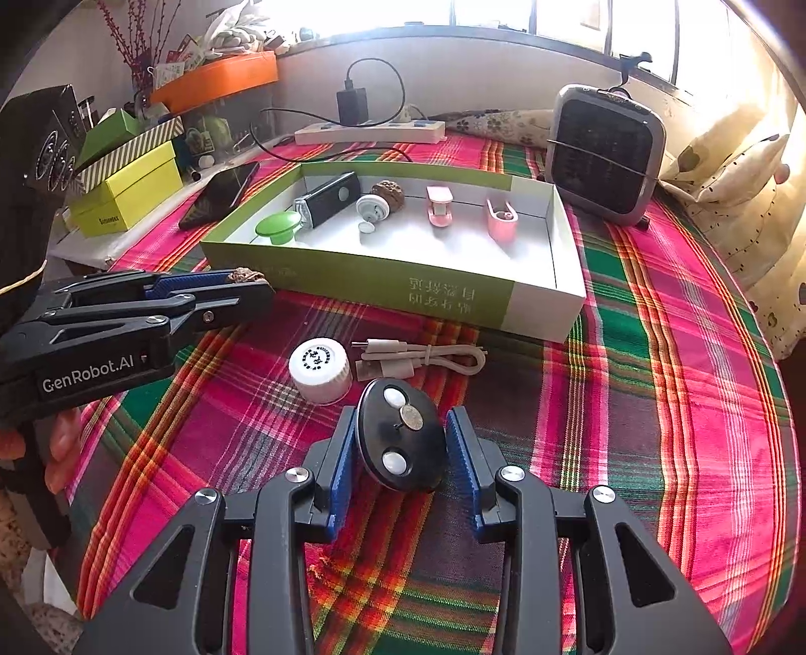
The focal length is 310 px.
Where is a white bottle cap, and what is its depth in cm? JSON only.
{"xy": [317, 365], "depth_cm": 13.1}
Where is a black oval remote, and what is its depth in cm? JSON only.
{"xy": [398, 426], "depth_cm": 11.1}
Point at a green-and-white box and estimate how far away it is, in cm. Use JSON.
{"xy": [524, 287], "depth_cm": 13.5}
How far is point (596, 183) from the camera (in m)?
0.227
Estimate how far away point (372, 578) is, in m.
0.089
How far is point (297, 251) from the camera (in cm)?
15.9
